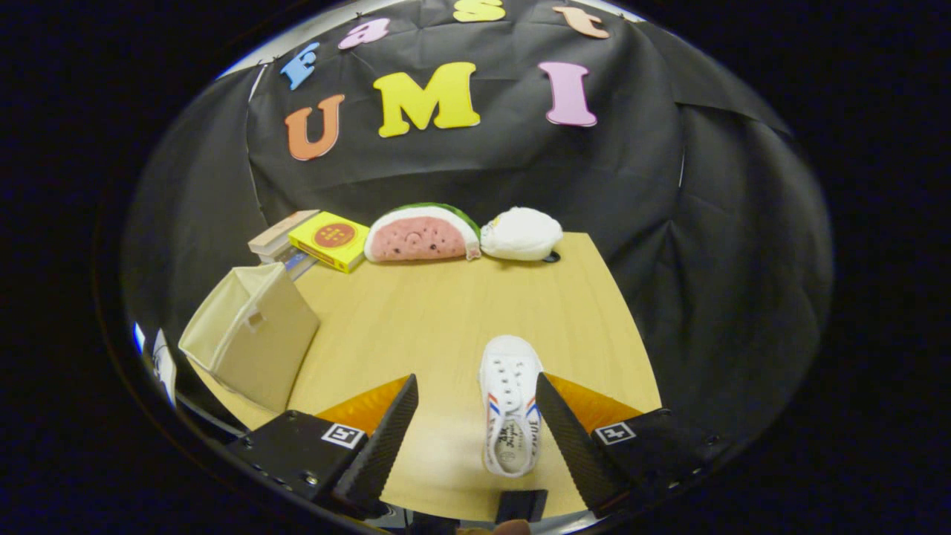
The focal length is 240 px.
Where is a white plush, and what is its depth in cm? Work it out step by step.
Position in the image: (521, 233)
Edges: (481, 234), (562, 234)
Size in pixels = 562 - 481 = 81 px
Actual size ≈ 19.4 cm
Distance = focal length * actual size / size in pixels = 240 * 19.4 / 81 = 57.5 cm
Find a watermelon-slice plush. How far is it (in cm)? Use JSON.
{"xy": [422, 235], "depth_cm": 54.4}
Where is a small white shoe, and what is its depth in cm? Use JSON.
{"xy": [510, 405], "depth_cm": 22.8}
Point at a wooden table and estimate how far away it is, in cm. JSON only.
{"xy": [445, 313], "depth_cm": 43.7}
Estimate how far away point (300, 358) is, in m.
0.32
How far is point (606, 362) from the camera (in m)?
0.31
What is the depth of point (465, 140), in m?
0.67
